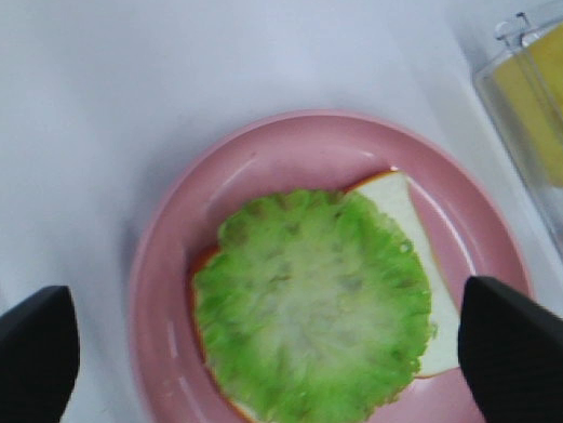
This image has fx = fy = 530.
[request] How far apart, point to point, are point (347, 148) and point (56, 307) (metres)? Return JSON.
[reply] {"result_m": 0.205}
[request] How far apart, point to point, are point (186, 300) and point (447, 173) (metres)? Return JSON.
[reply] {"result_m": 0.152}
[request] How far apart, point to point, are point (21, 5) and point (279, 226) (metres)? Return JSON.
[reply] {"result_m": 0.172}
